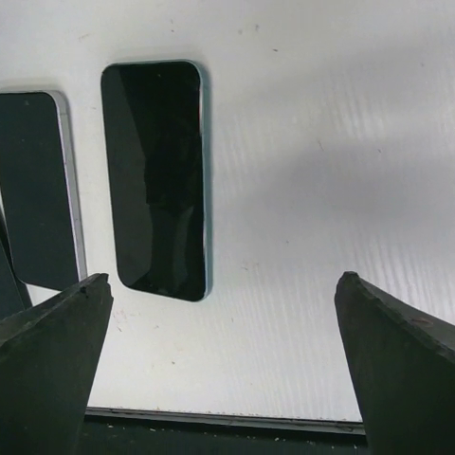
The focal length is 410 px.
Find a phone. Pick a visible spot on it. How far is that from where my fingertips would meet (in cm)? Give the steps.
Where the fingertips would meet: at (224, 280), depth ≈ 14.9 cm
Phone: at (152, 90), depth ≈ 24.3 cm
Ahead = object depth − fingertip depth = 24.3 − 14.9 = 9.4 cm
Right of the fingertips ≈ -4.4 cm
Down from the fingertips ≈ -10.1 cm
Straight-line distance = √(ahead² + right² + down²) = √(9.4² + (-4.4)² + (-10.1)²) = 14.5 cm
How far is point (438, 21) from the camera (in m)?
0.184
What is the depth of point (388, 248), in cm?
21.8
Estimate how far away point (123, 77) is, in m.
0.248
